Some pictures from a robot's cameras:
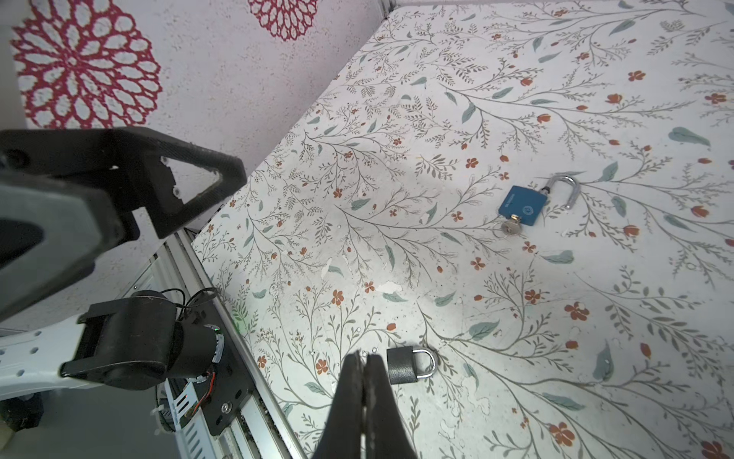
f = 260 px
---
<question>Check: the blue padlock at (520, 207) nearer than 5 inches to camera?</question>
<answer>No.</answer>
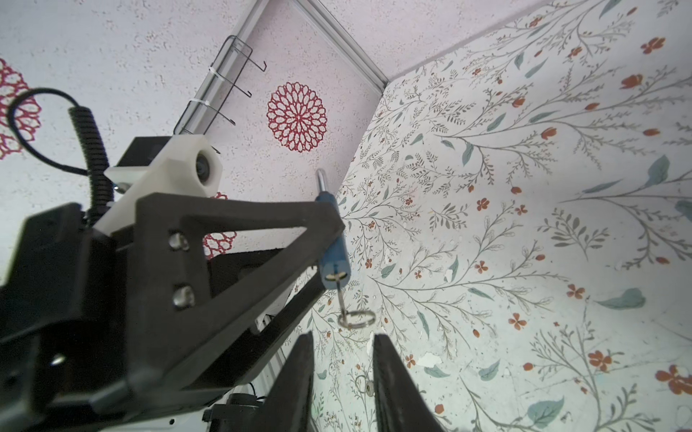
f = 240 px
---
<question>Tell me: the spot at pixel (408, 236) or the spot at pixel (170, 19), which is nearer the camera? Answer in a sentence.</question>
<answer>Of the spot at pixel (408, 236) and the spot at pixel (170, 19), the lower depth value goes to the spot at pixel (408, 236).</answer>
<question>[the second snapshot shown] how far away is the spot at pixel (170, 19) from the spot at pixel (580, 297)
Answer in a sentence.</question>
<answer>The direct distance between the spot at pixel (580, 297) and the spot at pixel (170, 19) works out to 30.4 inches.</answer>
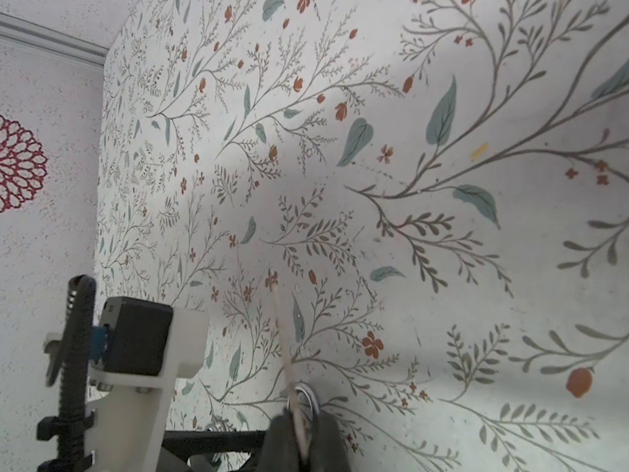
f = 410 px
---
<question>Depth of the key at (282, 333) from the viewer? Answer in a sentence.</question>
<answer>The distance between the lens and the key at (282, 333) is 11.3 inches.</answer>
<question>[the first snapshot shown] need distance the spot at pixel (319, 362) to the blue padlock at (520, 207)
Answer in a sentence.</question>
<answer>The actual distance between the spot at pixel (319, 362) and the blue padlock at (520, 207) is close to 11.4 inches.</answer>
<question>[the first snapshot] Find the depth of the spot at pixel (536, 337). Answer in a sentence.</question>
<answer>Looking through the camera, the spot at pixel (536, 337) is about 9.5 inches away.</answer>
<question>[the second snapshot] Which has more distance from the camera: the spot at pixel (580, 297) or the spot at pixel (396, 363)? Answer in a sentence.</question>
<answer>In terms of distance to the camera, between the spot at pixel (396, 363) and the spot at pixel (580, 297) the larger belongs to the spot at pixel (580, 297).</answer>
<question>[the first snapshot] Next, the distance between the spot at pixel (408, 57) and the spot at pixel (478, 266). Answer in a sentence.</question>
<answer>The Euclidean distance from the spot at pixel (408, 57) to the spot at pixel (478, 266) measures 16.9 inches.</answer>
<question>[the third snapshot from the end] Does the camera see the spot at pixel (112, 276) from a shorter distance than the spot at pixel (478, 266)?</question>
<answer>No.</answer>
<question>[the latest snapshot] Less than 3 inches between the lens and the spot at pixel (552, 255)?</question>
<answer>No.</answer>
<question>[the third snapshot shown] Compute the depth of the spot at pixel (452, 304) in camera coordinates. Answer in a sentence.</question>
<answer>Relative to the camera, the spot at pixel (452, 304) sits at a depth of 7.8 inches.</answer>
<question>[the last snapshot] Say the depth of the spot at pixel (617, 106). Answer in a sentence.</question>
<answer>Seen from the camera, the spot at pixel (617, 106) lies at a depth of 5.9 inches.</answer>
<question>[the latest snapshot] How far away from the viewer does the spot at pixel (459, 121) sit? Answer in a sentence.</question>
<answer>The photo places the spot at pixel (459, 121) at a depth of 7.8 inches.</answer>
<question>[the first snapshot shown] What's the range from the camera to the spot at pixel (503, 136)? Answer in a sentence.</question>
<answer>The distance between the camera and the spot at pixel (503, 136) comes out to 13.9 inches.</answer>
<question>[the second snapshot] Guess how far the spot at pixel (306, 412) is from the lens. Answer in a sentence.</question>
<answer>From where the picture was taken, the spot at pixel (306, 412) is about 3.0 inches away.</answer>
